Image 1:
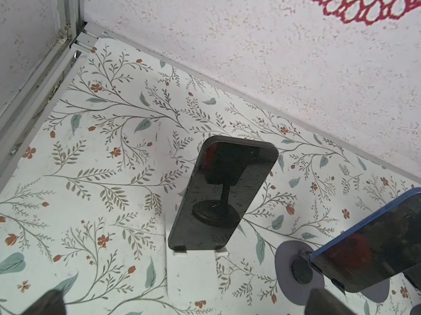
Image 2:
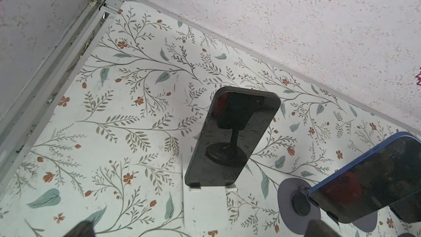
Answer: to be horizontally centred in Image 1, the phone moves left.
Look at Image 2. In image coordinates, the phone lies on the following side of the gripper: right.
